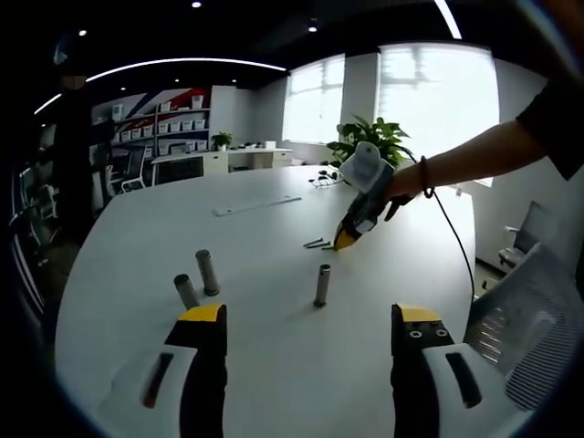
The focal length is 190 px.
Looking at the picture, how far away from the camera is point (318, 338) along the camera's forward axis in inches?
7.60

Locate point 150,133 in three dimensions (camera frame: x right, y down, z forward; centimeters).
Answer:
(-400.9, -229.9, 337.8)

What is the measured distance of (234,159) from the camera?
4.25 m

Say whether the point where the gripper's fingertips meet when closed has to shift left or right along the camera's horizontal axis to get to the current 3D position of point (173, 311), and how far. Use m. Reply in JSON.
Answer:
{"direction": "left", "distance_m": 0.177}

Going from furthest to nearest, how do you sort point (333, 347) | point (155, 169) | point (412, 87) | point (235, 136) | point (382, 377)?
point (235, 136)
point (155, 169)
point (412, 87)
point (333, 347)
point (382, 377)

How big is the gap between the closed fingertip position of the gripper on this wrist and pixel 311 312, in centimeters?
12.7

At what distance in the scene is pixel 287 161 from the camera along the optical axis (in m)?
3.59

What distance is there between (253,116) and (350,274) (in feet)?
19.84

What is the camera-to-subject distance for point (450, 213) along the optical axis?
0.69 meters

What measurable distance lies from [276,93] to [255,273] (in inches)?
208.00

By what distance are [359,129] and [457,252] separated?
2.294 feet

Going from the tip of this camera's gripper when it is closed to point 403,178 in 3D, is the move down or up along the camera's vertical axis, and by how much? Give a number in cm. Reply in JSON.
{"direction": "up", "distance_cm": 12.9}

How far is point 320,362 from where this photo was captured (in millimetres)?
163

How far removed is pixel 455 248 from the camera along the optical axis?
0.40 metres

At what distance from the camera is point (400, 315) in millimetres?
88

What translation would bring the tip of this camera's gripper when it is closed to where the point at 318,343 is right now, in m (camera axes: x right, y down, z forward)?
(0.012, 0.077, 0.071)

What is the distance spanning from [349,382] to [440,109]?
2743mm

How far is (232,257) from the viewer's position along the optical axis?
1.058 ft

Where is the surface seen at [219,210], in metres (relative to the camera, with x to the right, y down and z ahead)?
(-0.245, -0.035, 0.513)

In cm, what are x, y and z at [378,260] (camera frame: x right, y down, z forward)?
(14.0, 7.3, 34.7)

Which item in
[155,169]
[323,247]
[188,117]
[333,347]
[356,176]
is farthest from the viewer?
[188,117]

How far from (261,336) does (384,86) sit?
3.16m

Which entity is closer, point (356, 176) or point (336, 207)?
point (356, 176)

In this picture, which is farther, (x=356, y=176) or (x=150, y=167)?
(x=150, y=167)

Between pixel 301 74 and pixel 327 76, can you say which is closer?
pixel 327 76

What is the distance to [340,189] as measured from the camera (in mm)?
836

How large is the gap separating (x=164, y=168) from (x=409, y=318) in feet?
15.30
